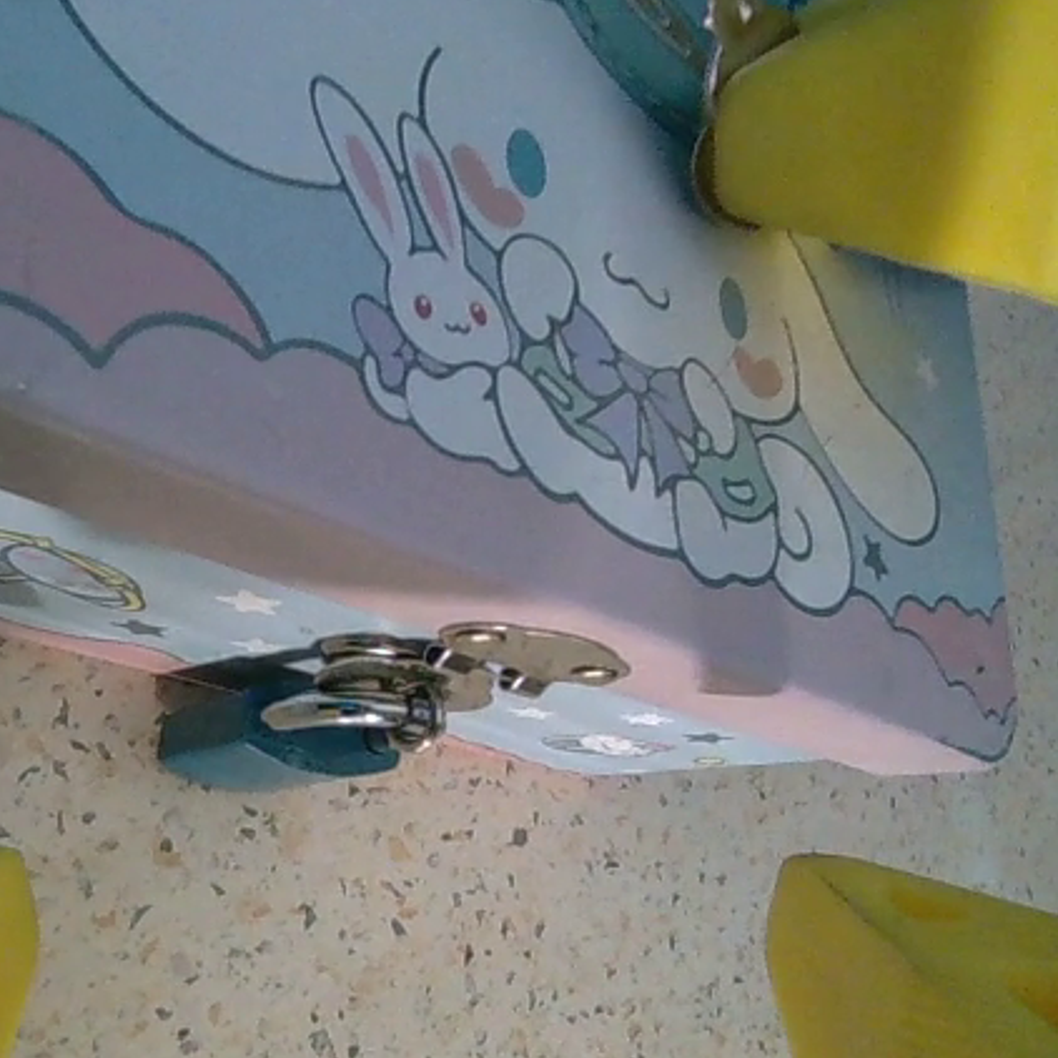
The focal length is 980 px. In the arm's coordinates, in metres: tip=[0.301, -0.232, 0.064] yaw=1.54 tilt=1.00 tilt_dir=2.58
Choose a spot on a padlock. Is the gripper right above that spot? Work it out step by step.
Padlock: at (267, 720)
Spot straight below the gripper: (154, 897)
Offset right in the picture ≈ 0.000 m
Offset up in the picture ≈ 0.021 m
Picture right, in the arm's axes = (cos(yaw), sin(yaw)) = (cos(1.54), sin(1.54)) = (0.031, 1.000)
Picture up, in the arm's axes = (-sin(yaw), cos(yaw)) = (-1.000, 0.031)
Move = offset right * picture right + offset up * picture up = 0.000 * (0.031, 1.000) + 0.021 * (-1.000, 0.031) = (-0.021, 0.001) m
Goal = tip + move = (0.301, -0.232) + (-0.021, 0.001) = (0.280, -0.231) m
Distance to move = sqrt((-0.021)^2 + 0.001^2) = 0.021 m
Lined up (within 0.02 m)? 0.021 >= 0.02, so no
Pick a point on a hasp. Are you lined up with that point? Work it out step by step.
Hasp: at (522, 663)
Spot straight below the gripper: (154, 897)
Offset right in the picture ≈ 0.009 m
Offset up in the picture ≈ 0.023 m
Picture right, in the arm's axes = (cos(yaw), sin(yaw)) = (cos(1.54), sin(1.54)) = (0.031, 1.000)
Picture up, in the arm's axes = (-sin(yaw), cos(yaw)) = (-1.000, 0.031)
Move = offset right * picture right + offset up * picture up = 0.009 * (0.031, 1.000) + 0.023 * (-1.000, 0.031) = (-0.023, 0.010) m
Goal = tip + move = (0.301, -0.232) + (-0.023, 0.010) = (0.278, -0.222) m
Distance to move = sqrt((-0.023)^2 + 0.010^2) = 0.025 m
Lined up (within 0.02 m)? 0.025 >= 0.02, so no
